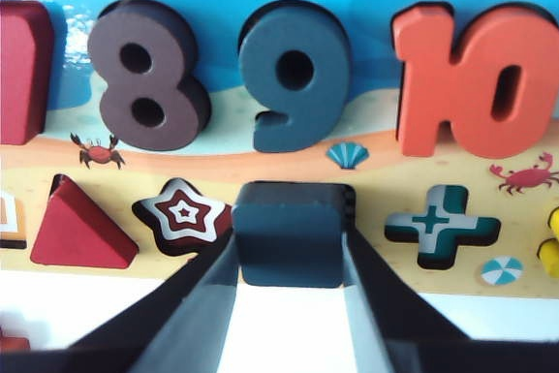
**the cube how wide
Roughly is fine. Write numbers in words.**
thirty millimetres

**Guess how far the cube is from the lens. Roughly is fine. Write numbers in words.**
one hundred twenty-one millimetres

